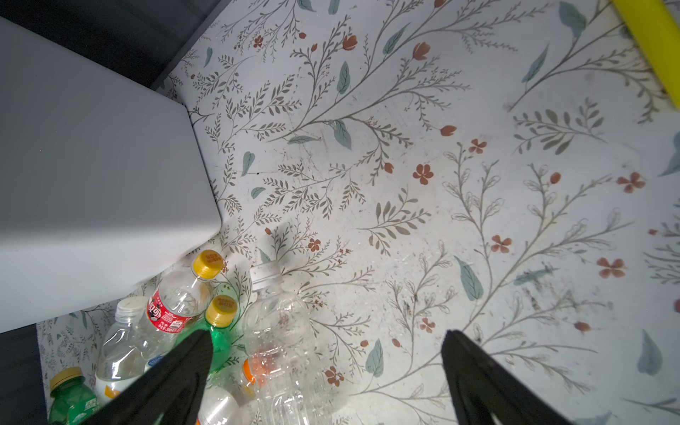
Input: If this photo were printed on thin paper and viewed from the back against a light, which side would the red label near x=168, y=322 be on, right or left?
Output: Right.
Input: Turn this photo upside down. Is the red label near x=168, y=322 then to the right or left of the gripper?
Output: Right.
